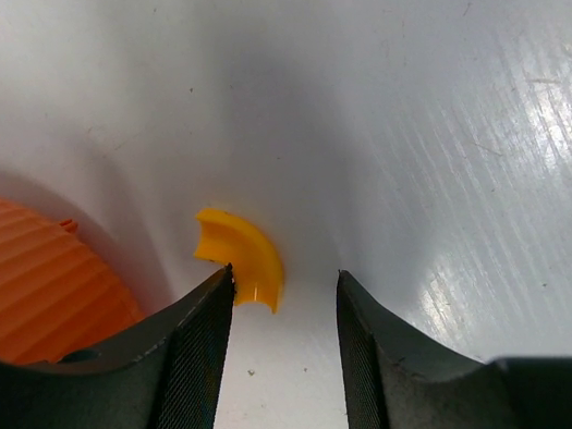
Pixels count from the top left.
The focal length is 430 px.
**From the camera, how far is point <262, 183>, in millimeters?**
145 millimeters.

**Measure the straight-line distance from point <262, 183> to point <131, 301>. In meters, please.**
0.06 meters.

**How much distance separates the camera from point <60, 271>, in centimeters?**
13 centimeters.

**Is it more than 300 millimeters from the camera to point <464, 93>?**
Nope.

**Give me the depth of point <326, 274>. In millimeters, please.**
150 millimeters.

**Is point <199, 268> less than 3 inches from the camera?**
Nope.

